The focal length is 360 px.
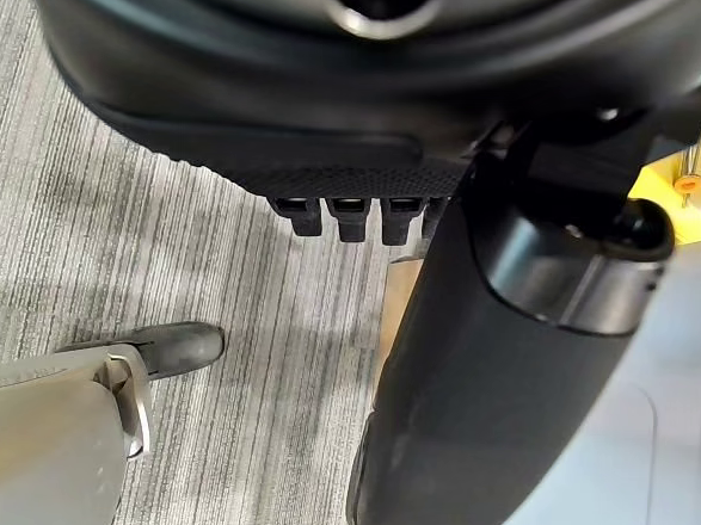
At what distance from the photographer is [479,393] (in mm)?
80

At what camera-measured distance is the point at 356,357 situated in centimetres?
60.5

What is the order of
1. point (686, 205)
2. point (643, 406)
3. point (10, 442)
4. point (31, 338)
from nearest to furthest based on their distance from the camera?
point (10, 442) → point (643, 406) → point (31, 338) → point (686, 205)

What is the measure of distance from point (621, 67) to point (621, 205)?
0.026 metres

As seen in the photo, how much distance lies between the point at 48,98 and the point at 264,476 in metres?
0.583

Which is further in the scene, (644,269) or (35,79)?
(35,79)

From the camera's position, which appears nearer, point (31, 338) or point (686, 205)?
point (31, 338)

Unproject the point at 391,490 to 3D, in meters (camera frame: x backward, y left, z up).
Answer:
(-0.103, -0.012, -0.066)

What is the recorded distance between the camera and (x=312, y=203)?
0.138m

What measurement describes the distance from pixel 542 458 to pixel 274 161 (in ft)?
0.293

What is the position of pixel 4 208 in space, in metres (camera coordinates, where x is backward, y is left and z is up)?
(-0.454, 0.406, 0.064)

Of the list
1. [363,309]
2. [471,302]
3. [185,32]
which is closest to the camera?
[185,32]

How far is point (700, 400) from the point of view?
239 millimetres

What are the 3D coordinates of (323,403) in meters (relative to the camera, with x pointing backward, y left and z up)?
(-0.583, 0.043, -0.228)

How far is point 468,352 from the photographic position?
0.255 ft

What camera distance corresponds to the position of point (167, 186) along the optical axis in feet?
1.686

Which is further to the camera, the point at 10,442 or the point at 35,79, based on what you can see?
the point at 35,79

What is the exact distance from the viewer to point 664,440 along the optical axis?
0.834 ft

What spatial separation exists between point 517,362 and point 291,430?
56.2 cm

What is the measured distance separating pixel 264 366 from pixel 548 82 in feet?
1.832

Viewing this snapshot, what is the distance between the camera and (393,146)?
0.063 m

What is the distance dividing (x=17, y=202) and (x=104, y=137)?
0.407 ft

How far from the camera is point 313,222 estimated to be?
0.158m
